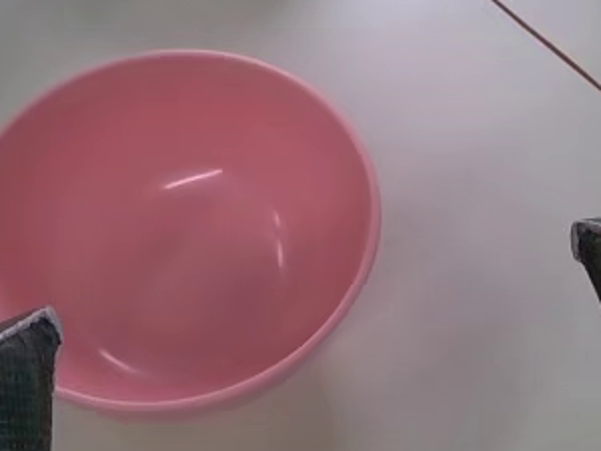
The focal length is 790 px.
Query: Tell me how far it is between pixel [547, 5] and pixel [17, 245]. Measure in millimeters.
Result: approximately 246 millimetres
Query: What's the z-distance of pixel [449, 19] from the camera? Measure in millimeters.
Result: approximately 356 millimetres
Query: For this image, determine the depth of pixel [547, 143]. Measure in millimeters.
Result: approximately 312 millimetres
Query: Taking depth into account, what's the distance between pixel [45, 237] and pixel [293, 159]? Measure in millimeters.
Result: approximately 89 millimetres
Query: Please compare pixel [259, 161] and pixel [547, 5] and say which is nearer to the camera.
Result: pixel [259, 161]
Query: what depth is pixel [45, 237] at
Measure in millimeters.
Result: approximately 264 millimetres
